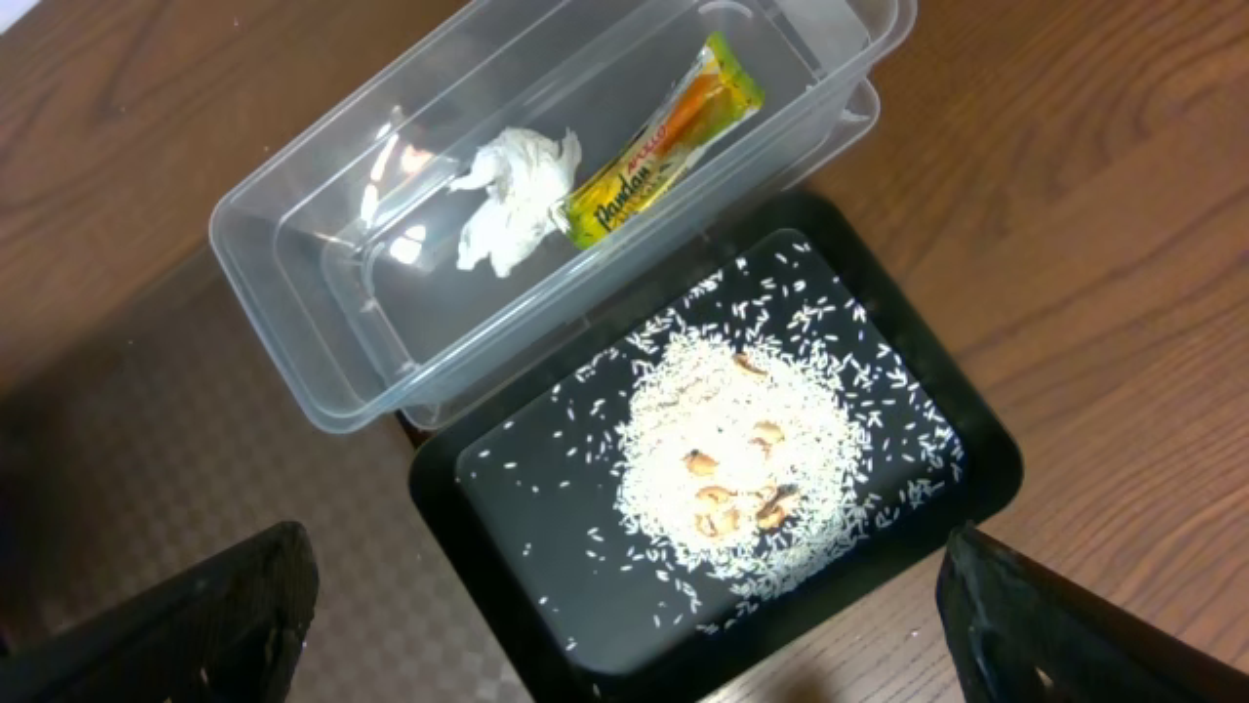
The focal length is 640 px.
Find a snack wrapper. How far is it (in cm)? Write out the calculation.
Location: (654, 147)
Edges: (582, 247), (741, 64)
Apparent span = √((741 - 582)² + (247 - 64)²) = 242 px
Real span ≈ 13.4 cm
Depth = focal length × real span / apparent span = 640 × 13.4 / 242 = 35.4 cm
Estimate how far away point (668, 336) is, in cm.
36.4
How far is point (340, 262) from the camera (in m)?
0.379
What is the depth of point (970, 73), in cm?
34.6
